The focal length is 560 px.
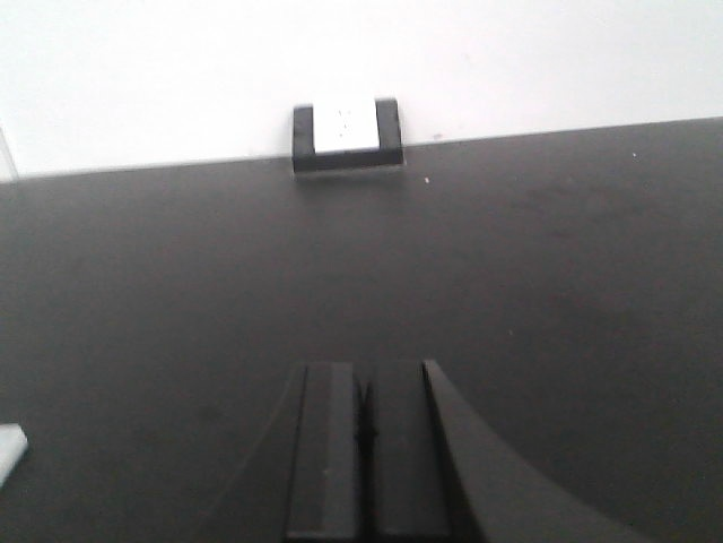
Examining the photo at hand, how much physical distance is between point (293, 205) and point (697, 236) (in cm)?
40.7

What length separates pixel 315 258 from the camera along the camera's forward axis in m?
0.525

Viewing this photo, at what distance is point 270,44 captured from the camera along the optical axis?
2.460 feet

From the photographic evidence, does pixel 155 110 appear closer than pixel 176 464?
No

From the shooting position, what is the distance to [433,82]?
77.2cm

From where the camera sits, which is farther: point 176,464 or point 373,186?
point 373,186

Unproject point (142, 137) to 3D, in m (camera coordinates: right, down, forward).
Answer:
(-0.316, -0.169, 0.808)

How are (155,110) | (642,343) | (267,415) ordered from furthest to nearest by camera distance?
(155,110) → (642,343) → (267,415)

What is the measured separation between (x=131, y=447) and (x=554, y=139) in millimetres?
648

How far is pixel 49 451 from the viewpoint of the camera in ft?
1.103

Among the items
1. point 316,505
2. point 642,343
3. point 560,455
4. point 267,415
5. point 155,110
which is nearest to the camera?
point 316,505

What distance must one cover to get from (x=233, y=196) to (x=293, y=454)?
2.063 feet

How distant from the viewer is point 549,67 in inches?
30.02

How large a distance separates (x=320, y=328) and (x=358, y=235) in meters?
0.159

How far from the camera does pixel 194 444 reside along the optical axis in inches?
13.05

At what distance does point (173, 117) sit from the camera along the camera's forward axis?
2.606 feet

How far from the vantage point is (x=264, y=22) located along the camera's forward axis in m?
0.736

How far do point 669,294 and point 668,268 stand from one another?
0.043 meters

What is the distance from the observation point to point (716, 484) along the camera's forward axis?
0.911ft

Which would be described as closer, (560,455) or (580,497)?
(580,497)

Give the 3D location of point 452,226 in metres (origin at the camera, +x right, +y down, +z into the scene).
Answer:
(0.091, -0.028, 0.560)

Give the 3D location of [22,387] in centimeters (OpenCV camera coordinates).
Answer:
(-23.7, 9.3, 39.2)

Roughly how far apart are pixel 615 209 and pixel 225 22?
53.4 cm
